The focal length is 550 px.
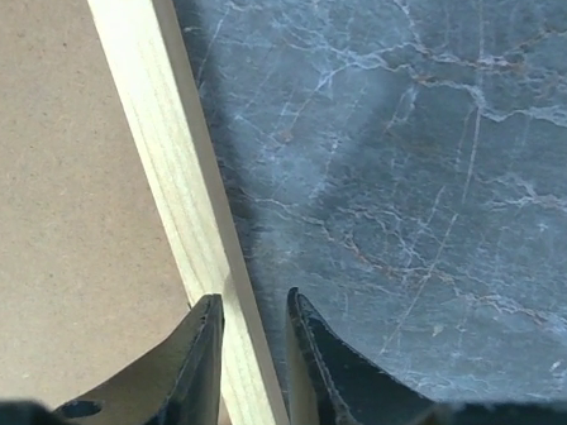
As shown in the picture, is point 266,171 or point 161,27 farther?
point 266,171

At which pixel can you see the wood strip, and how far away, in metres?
(156,103), 0.137 metres

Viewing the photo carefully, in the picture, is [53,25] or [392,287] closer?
[53,25]

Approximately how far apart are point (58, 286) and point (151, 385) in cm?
10.5

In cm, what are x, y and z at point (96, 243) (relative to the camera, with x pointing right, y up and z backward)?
(-5.7, -1.0, -16.3)

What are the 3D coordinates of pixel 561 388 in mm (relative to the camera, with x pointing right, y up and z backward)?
(90, -57, -177)

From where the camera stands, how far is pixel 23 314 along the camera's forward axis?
178 mm

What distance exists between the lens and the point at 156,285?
0.168 m

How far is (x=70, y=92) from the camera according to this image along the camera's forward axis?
0.473ft

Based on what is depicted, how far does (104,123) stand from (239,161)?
3.8 centimetres

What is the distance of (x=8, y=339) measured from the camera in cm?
18.4

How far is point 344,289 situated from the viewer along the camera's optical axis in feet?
0.554

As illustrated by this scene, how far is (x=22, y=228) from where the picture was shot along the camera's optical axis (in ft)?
0.537

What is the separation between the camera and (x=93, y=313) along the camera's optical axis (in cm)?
17.5

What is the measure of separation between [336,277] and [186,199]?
0.172ft

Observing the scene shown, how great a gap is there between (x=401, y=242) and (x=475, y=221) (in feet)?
0.068

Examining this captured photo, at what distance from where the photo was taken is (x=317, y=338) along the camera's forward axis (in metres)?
0.105

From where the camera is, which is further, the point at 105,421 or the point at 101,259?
the point at 101,259
